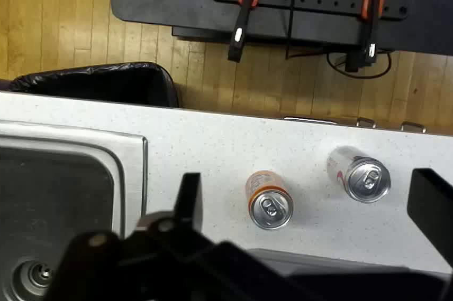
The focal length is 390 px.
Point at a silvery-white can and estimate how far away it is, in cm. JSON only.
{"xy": [358, 171], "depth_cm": 43.7}
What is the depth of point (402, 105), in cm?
138.1
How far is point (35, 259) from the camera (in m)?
0.699
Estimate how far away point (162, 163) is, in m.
0.569
